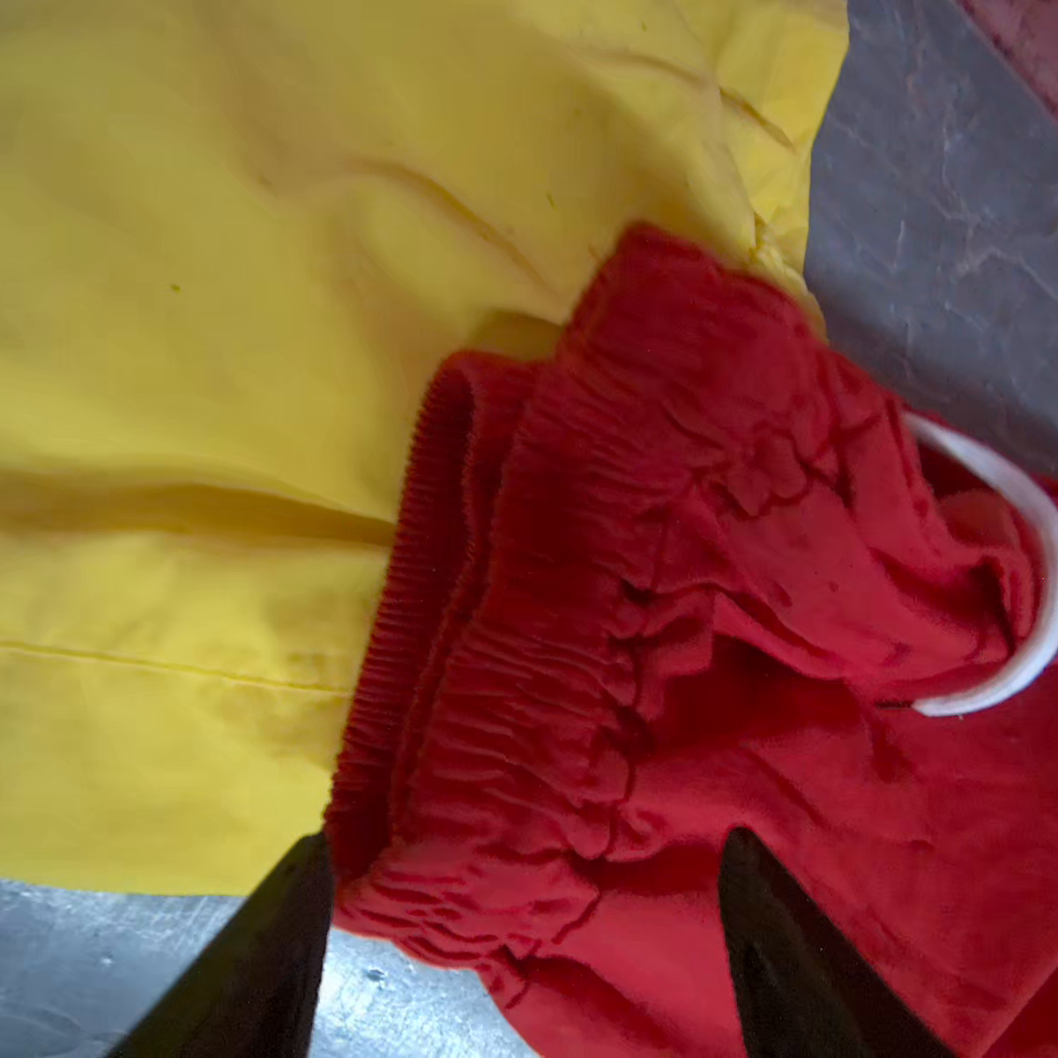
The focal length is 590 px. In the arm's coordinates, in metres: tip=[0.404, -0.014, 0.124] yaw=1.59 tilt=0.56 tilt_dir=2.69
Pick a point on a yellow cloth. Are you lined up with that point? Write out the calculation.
Yellow cloth: at (217, 207)
Going straight down, the gripper lands at: (492, 814)
Offset right in the image ~ -0.059 m
Offset up in the image ~ 0.127 m
Image right, in the arm's axes = (cos(yaw), sin(yaw)) = (cos(1.59), sin(1.59)) = (-0.019, 1.000)
Image up, in the arm's axes = (-sin(yaw), cos(yaw)) = (-1.000, -0.019)
Move = offset right * image right + offset up * image up = -0.059 * (-0.019, 1.000) + 0.127 * (-1.000, -0.019) = (-0.126, -0.061) m
Goal = tip + move = (0.404, -0.014) + (-0.126, -0.061) = (0.278, -0.075) m
Length of the move = sqrt((-0.126)**2 + (-0.061)**2) = 0.140 m
Lined up (within 0.02 m)? 0.140 >= 0.02, so no
